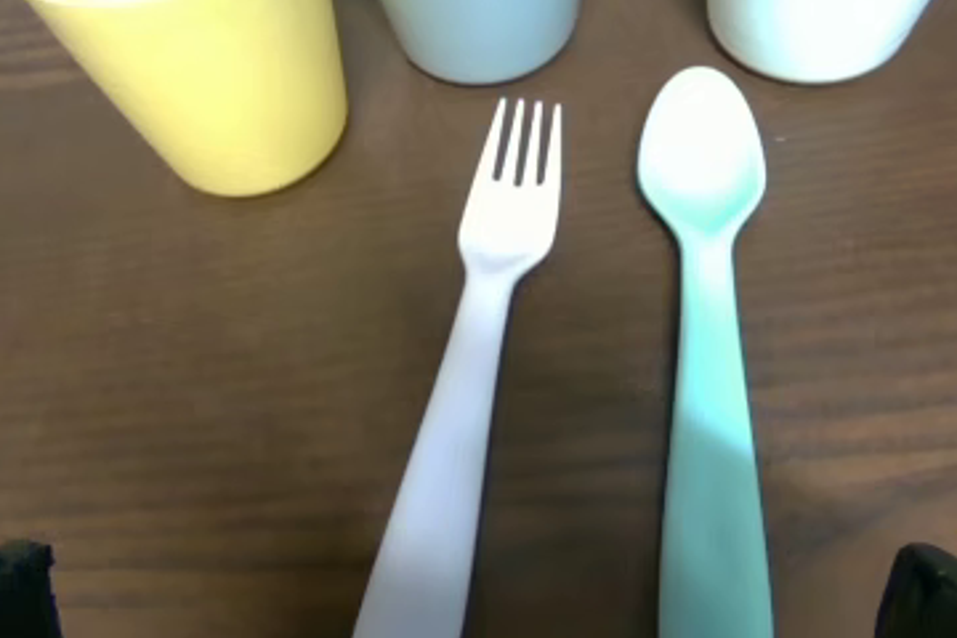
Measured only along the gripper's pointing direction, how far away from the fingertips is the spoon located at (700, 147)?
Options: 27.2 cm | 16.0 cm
16.0 cm
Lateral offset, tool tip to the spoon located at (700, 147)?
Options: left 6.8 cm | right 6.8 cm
right 6.8 cm
